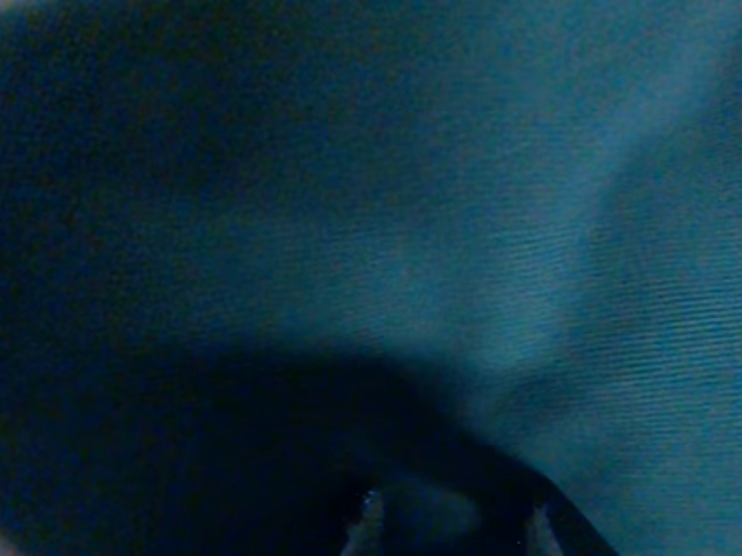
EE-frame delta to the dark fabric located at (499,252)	Right: 1.0 centimeters; up: 4.1 centimeters; forward: 1.6 centimeters.
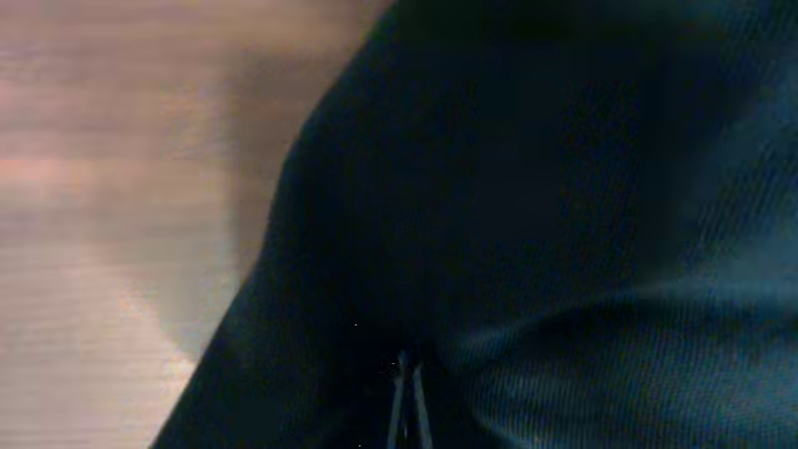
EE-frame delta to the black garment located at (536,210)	Right: 3.3 centimeters; up: 3.3 centimeters; forward: 1.8 centimeters.
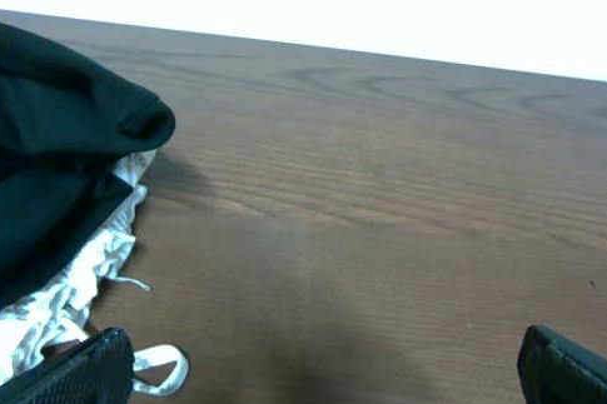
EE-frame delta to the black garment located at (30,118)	Left: 13.7 centimeters; up: 2.5 centimeters; forward: 12.0 centimeters.
